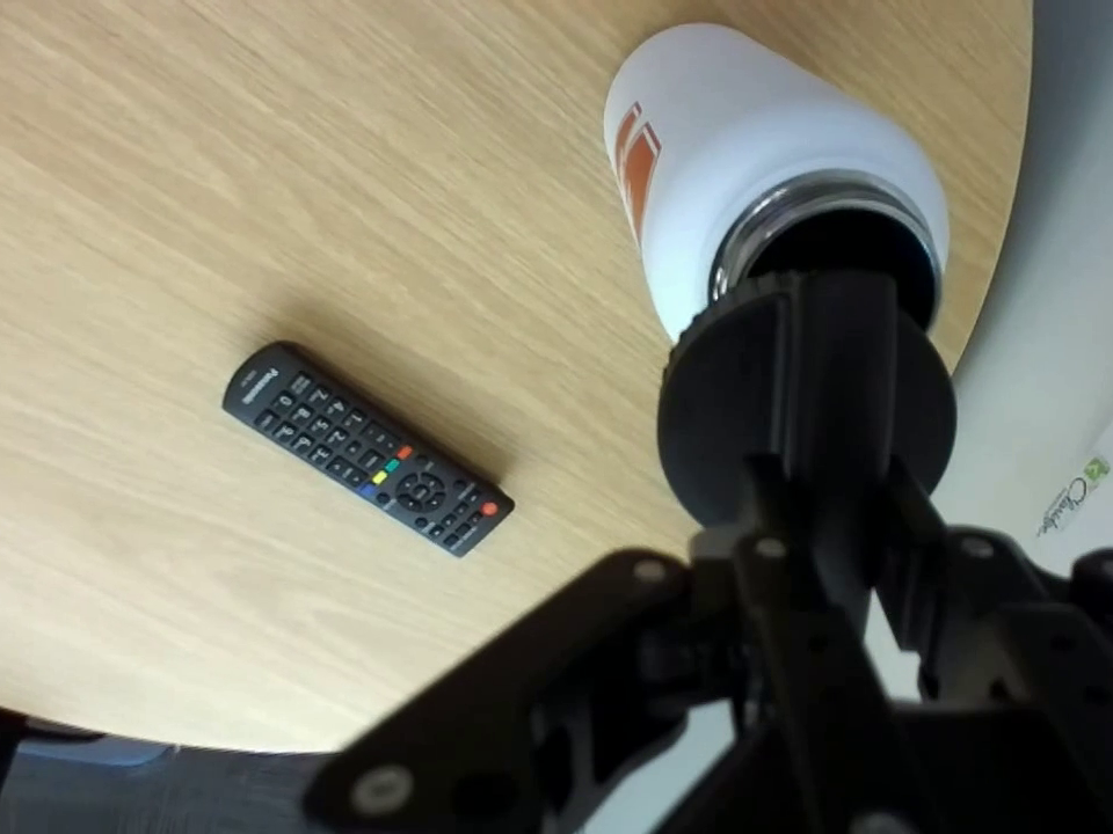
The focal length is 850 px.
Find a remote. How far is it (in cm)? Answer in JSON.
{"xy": [285, 397], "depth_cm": 42.8}
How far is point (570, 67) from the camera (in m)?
0.40
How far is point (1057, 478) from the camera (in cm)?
41.4
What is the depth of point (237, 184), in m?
0.40
